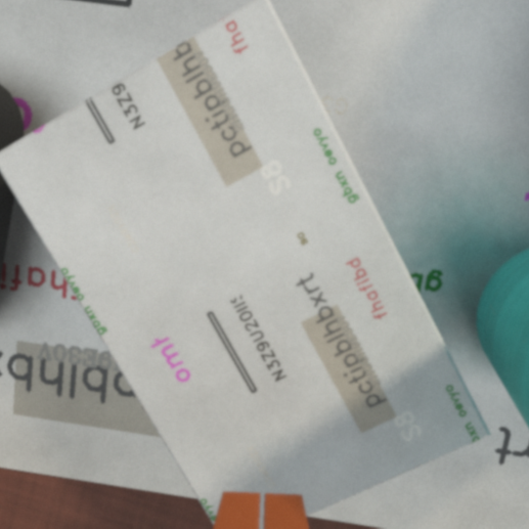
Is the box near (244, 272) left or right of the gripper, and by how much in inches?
0.2 in to the left
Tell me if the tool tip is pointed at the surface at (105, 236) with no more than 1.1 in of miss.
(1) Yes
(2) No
2
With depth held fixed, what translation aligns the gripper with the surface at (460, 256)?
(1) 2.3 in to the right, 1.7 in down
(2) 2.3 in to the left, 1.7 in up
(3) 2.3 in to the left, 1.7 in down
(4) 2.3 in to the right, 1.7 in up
4
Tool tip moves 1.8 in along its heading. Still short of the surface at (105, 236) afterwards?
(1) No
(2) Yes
1
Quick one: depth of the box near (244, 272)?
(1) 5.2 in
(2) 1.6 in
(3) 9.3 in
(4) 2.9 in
1
